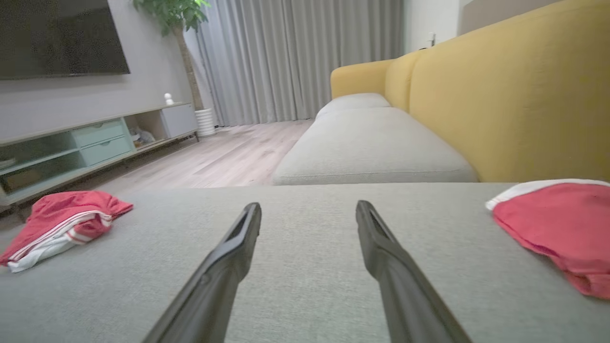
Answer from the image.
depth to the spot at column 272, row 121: 12.7 ft
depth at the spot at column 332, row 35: 10.5 ft
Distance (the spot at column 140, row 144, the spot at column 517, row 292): 9.6 ft
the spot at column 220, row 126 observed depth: 13.2 ft
